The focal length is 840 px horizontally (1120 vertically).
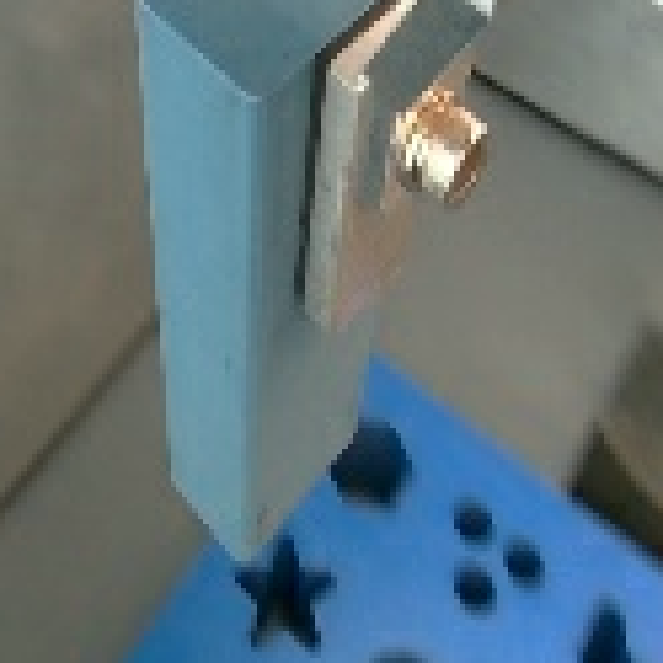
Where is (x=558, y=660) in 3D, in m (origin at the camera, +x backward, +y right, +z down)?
(-0.378, 0.099, 0.109)

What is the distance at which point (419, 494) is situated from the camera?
41.3 centimetres

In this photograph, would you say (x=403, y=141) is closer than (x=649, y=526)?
Yes

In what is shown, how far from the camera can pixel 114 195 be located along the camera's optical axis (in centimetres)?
49.0

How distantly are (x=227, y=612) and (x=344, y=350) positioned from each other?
0.731 ft

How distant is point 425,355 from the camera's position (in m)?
0.520

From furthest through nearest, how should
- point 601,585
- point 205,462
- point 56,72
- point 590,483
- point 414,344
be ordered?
point 414,344 > point 56,72 > point 590,483 > point 601,585 > point 205,462

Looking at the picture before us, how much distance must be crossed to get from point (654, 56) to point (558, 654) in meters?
0.361

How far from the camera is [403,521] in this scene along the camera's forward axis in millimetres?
404

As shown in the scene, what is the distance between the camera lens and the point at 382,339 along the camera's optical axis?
20.62 inches

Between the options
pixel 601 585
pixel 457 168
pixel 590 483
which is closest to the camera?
pixel 457 168

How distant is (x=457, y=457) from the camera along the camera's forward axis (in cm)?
42.6

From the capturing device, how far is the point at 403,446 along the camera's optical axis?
0.426 meters

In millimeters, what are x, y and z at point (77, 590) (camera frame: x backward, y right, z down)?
(-423, -133, 102)

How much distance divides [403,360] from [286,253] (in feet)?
1.250

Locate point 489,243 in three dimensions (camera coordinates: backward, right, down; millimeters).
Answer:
(-571, 102, -43)

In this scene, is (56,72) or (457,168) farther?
(56,72)

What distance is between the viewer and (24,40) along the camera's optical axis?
0.447 m

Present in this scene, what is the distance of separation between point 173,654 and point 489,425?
0.724ft

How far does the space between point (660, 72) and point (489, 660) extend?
0.370 meters

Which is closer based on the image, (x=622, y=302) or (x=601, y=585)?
(x=601, y=585)

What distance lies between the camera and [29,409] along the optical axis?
1.480 feet

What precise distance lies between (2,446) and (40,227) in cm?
9.4
